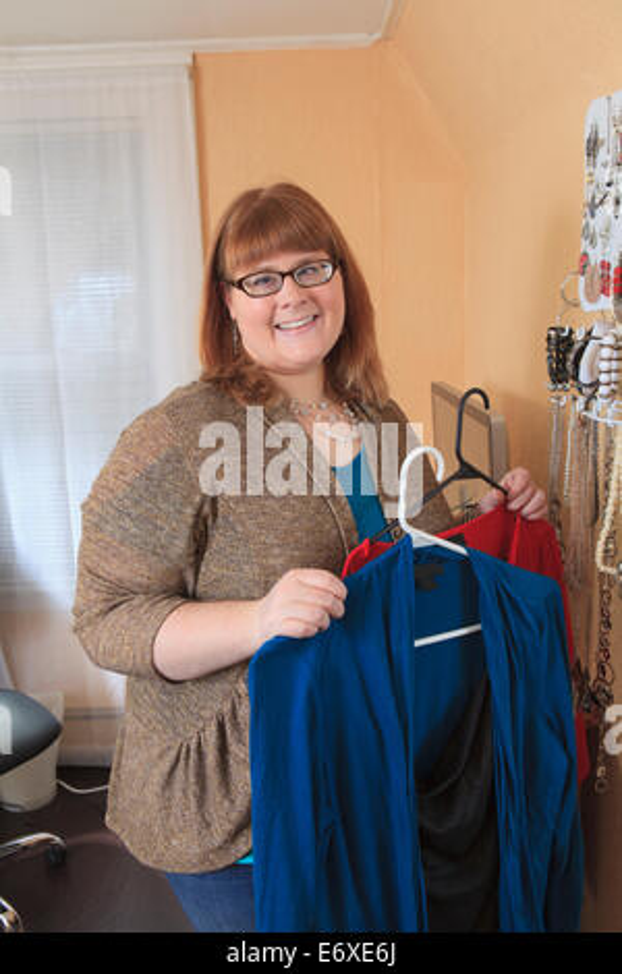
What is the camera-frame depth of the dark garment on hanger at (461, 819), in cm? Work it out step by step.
Edge pixels: (479, 682), (493, 932)
Physical span across the view ~ 31.4 cm
Span in pixels = sqrt((493 - 479)**2 + (932 - 682)**2) = 250 px
Focal length ~ 720 px
Depth = focal length * physical span / span in pixels = 720 * 31.4 / 250 = 90.4 cm
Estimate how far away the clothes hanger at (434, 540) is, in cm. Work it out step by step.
Edge pixels: (414, 447), (448, 641)
Physical span across the view ~ 23.3 cm
Span in pixels = sqrt((448 - 414)**2 + (641 - 447)**2) = 197 px
Depth = focal length * physical span / span in pixels = 720 * 23.3 / 197 = 85.2 cm
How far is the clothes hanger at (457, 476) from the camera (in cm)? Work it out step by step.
Edge pixels: (473, 387), (372, 544)
Physical span across the view ~ 24.7 cm
Span in pixels = sqrt((473 - 372)**2 + (544 - 387)**2) = 187 px
Depth = focal length * physical span / span in pixels = 720 * 24.7 / 187 = 95.1 cm
